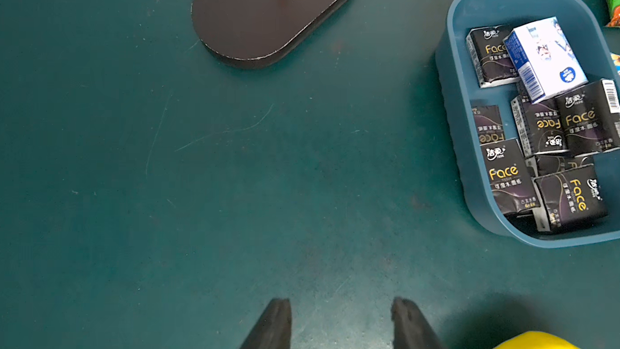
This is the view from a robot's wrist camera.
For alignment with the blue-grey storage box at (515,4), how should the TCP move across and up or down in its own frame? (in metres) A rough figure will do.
Right: 0.18 metres / up: 0.07 metres.

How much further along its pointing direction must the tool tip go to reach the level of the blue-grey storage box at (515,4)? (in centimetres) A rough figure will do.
29 centimetres.

